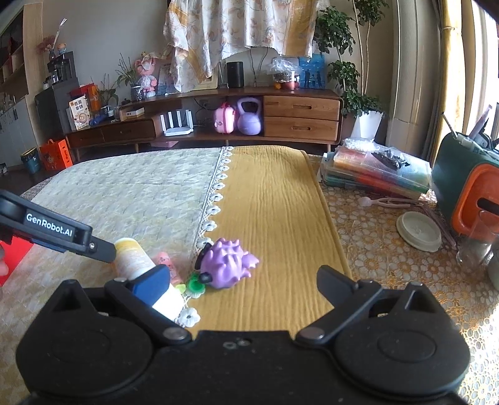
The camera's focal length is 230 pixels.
[INFO] the purple toy at (222, 263) est. width: 2 in.
[INFO] which nearer the purple toy at (222, 263) or the box at (80, 113): The purple toy.
